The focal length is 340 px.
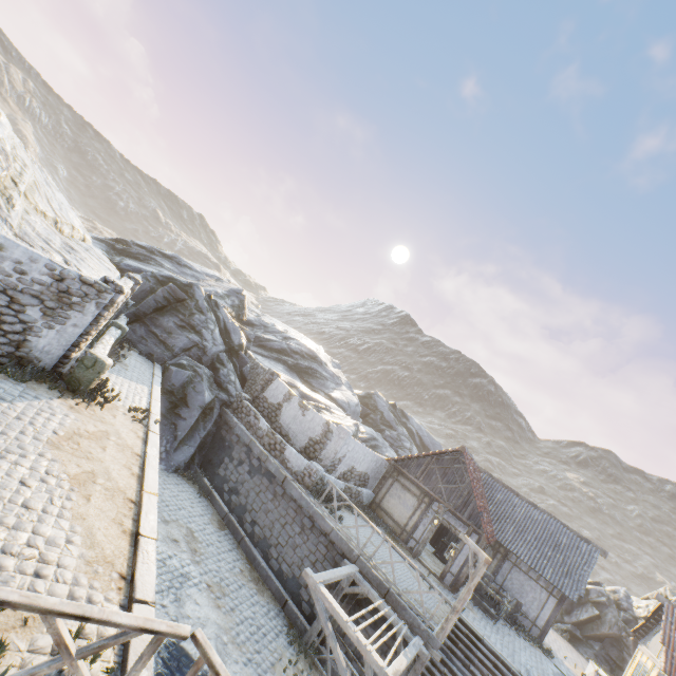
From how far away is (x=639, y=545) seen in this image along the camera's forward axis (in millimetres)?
76062

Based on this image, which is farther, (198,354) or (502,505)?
(502,505)

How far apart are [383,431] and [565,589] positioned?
19.7 m

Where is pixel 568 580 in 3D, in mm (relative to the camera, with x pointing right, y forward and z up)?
(12280, 17984, -12898)

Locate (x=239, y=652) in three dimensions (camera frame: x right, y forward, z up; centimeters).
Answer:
(-288, 986, -917)

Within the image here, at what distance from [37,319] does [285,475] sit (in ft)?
36.0

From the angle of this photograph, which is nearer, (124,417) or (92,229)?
(124,417)

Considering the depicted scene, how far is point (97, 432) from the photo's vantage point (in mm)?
8719

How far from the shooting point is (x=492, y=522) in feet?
67.3

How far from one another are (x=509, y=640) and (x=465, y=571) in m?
3.20

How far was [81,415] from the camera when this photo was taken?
8.94 meters

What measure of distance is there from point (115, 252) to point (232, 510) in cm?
2117

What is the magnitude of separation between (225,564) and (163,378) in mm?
9037

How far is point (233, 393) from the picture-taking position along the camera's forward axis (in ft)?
64.2

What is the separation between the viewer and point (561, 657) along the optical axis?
1841cm

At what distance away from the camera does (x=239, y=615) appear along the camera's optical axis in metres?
11.1

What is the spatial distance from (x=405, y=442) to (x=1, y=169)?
35443 millimetres

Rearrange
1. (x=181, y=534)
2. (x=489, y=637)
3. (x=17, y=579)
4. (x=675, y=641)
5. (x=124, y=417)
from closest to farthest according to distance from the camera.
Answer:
(x=17, y=579) → (x=124, y=417) → (x=181, y=534) → (x=489, y=637) → (x=675, y=641)

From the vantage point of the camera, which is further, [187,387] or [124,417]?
[187,387]

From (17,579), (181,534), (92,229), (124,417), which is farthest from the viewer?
(92,229)

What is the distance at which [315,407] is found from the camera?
2422cm

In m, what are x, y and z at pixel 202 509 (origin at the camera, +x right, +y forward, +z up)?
(-6.05, 15.07, -7.65)

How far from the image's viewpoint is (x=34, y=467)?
636 centimetres
